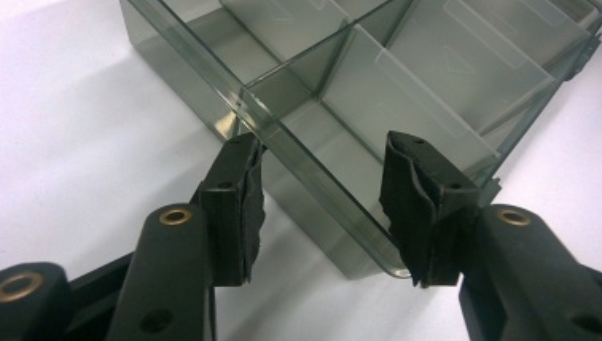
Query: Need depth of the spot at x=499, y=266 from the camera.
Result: Measured from the camera, the spot at x=499, y=266 is 6.0 cm away.
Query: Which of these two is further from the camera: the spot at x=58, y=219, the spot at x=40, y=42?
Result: Measured from the camera, the farther of the spot at x=58, y=219 and the spot at x=40, y=42 is the spot at x=40, y=42.
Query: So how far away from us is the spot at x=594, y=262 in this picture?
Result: The camera is separated from the spot at x=594, y=262 by 15.3 cm.
